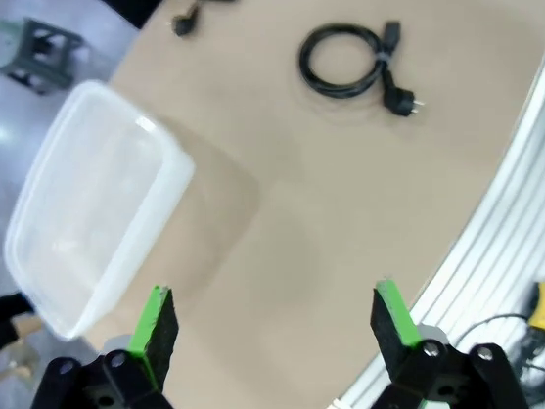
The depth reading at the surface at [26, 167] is 172.7 cm.
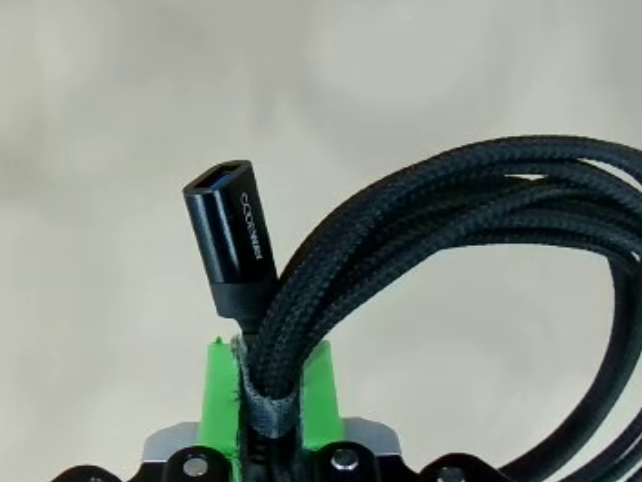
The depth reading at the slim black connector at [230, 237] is 13.1 cm.
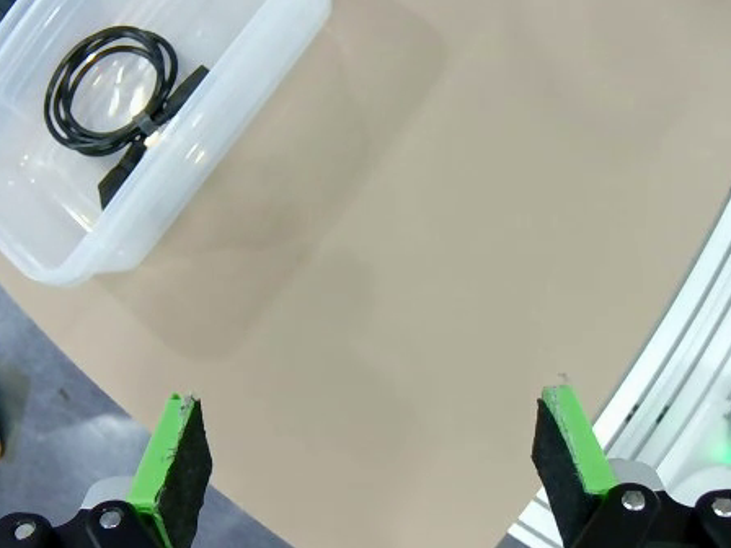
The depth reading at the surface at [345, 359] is 44.8 cm.
